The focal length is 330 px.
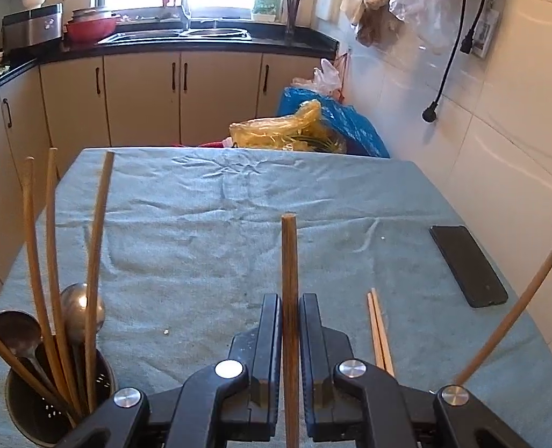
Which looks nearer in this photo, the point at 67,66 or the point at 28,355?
the point at 28,355

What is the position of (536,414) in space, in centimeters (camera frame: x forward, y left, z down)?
(24.3, -29.6, 22.4)

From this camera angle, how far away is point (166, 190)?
1.616ft

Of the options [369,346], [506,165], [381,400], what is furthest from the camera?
[506,165]

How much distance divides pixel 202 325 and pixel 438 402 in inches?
11.41

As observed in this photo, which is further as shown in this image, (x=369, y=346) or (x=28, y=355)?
(x=369, y=346)

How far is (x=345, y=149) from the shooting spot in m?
1.01

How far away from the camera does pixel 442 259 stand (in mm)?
446

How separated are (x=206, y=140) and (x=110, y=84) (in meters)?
0.56

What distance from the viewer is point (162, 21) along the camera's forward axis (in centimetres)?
158.0

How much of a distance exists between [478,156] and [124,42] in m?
1.48

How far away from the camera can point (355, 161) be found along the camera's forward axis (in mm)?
648

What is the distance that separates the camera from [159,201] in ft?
1.54

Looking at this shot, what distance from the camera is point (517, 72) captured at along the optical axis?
0.46m

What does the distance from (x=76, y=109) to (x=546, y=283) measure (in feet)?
6.01

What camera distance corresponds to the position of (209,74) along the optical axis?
1.36m

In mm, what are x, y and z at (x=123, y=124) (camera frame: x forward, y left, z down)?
(1440, 750, -478)

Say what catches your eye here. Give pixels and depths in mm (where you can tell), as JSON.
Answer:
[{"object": "single chopstick", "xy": [291, 266]}, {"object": "blue tablecloth", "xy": [213, 234], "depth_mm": 431}, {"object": "metal holder", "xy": [59, 400], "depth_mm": 171}, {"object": "dark phone", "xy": [468, 264], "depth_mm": 434}]
